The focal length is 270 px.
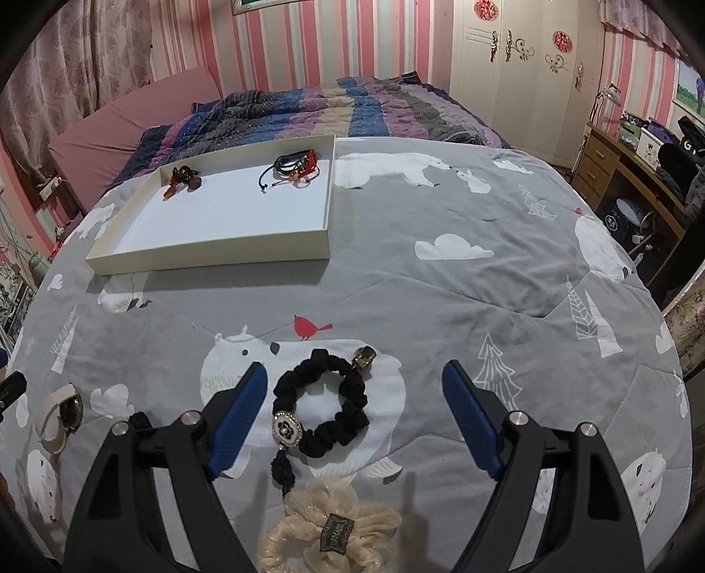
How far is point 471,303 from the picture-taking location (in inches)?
8.26

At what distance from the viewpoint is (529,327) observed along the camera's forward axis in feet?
0.63

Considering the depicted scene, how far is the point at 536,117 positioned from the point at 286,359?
9.067 feet

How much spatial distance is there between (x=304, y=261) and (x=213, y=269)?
9.3cm

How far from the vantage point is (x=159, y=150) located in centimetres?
113.2

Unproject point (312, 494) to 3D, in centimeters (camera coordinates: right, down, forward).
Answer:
(-2.3, 11.5, 11.9)

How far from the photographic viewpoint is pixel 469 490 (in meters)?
0.12

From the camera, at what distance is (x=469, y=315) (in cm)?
20.3

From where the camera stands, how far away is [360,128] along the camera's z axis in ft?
3.28

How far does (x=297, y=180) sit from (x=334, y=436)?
30.7 cm

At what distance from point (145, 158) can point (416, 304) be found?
5.643ft

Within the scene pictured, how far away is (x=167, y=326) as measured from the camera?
20.2 centimetres

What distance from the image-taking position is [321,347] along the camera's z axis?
191 millimetres

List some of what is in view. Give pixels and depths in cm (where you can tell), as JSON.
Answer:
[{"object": "tray", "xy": [211, 260], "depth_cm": 23.7}, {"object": "watch", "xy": [59, 417]}, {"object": "cream scrunchie", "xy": [330, 533]}, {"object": "black scrunchie", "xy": [322, 405], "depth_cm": 16.5}, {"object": "small gold charm", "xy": [365, 357], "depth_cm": 17.4}]

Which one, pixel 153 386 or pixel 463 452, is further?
pixel 153 386

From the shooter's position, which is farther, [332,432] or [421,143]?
[421,143]

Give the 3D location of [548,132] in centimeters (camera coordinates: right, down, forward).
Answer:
(184.0, -148.0, 173.7)

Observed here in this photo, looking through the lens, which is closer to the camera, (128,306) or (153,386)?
(153,386)
